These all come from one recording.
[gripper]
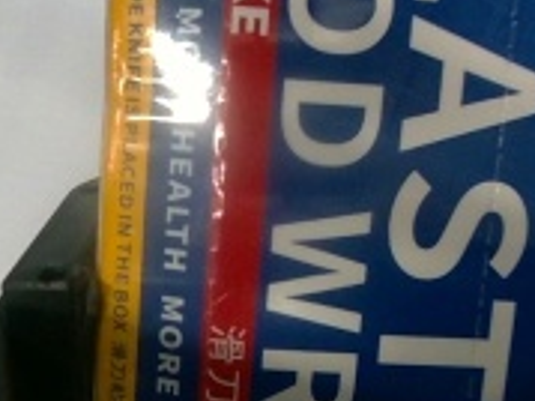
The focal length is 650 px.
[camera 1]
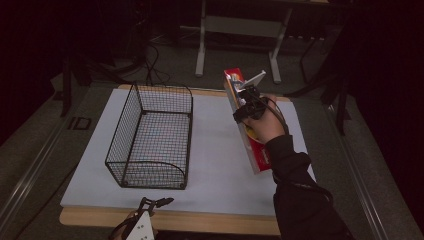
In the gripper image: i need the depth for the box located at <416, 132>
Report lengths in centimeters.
6.2 cm
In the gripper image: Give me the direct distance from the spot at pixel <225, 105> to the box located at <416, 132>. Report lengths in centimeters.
1.8 cm
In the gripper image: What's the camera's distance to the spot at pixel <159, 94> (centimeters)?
6.2 cm
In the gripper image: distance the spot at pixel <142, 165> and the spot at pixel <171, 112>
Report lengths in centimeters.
0.6 cm
